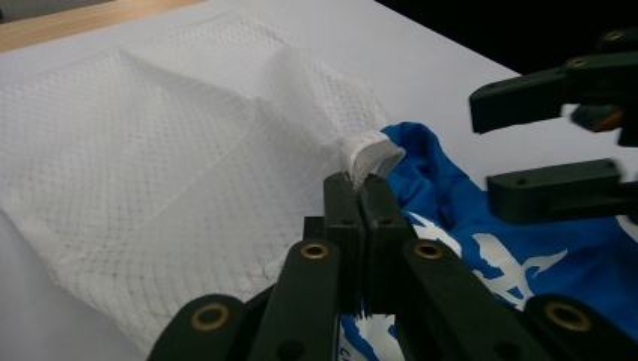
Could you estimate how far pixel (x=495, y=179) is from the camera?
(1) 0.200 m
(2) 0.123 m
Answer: 2
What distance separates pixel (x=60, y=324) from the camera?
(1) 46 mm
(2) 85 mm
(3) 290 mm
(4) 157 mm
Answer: 4
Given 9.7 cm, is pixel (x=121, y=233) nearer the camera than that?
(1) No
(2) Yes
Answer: 1
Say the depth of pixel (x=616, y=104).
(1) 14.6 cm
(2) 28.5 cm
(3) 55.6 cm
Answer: 1
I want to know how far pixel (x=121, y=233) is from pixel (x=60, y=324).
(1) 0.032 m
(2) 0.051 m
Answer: 2
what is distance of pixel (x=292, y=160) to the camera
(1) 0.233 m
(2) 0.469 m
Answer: 1
